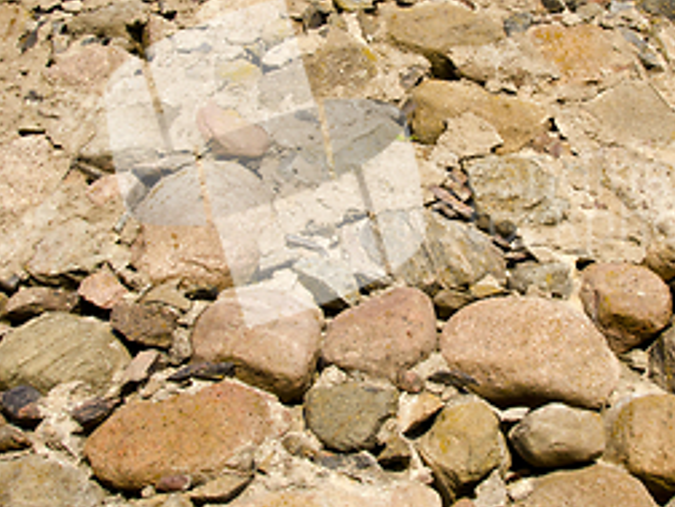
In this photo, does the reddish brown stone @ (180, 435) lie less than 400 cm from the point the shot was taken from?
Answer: Yes
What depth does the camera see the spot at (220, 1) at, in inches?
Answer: 103.7 in
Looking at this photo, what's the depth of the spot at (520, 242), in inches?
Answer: 88.0 in
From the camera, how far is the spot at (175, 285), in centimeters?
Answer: 209.3 cm
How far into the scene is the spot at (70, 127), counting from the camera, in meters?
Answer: 2.424 m
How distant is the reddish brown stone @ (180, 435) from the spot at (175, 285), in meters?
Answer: 0.343 m
